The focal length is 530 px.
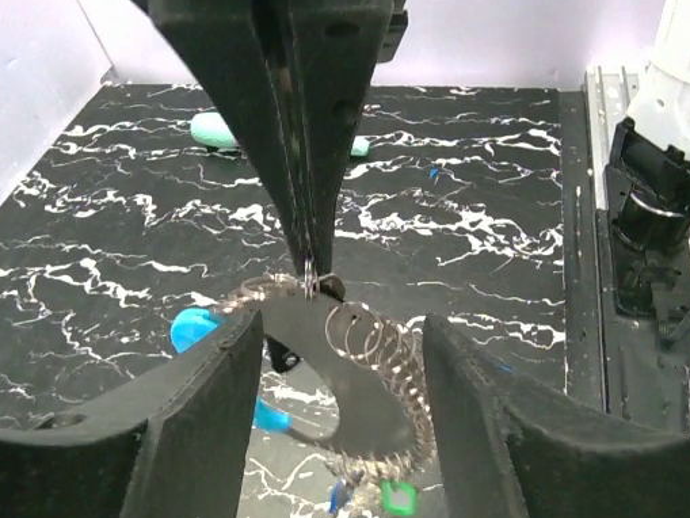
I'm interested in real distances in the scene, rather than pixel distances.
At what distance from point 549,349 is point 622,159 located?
0.18 m

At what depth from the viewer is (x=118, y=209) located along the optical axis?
0.67 metres

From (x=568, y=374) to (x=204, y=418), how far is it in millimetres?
432

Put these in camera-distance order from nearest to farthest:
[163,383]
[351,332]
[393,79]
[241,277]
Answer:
[163,383]
[351,332]
[241,277]
[393,79]

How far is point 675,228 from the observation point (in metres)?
0.48

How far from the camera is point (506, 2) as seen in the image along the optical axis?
25.80 inches

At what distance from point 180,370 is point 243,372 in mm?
22

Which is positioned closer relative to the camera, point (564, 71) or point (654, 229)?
point (654, 229)

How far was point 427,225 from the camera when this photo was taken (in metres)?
0.58

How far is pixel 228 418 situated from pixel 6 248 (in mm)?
673

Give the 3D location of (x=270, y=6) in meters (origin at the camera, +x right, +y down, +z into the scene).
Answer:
(-0.017, -0.059, 0.124)

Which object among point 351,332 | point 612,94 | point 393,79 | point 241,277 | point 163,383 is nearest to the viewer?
point 163,383

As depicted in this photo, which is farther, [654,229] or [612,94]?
[612,94]

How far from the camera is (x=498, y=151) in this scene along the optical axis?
636 millimetres

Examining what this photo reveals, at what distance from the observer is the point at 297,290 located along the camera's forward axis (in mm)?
202

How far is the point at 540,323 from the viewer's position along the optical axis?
1.587 ft

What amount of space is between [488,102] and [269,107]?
2.023 ft

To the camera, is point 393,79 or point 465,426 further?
point 393,79

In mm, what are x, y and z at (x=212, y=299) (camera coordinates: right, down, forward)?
(-138, 42, 555)

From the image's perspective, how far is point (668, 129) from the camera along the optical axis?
1.295 feet

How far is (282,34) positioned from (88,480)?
0.368ft

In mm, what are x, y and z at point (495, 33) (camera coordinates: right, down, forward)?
(197, -295, 689)

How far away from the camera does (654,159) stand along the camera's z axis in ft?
1.38
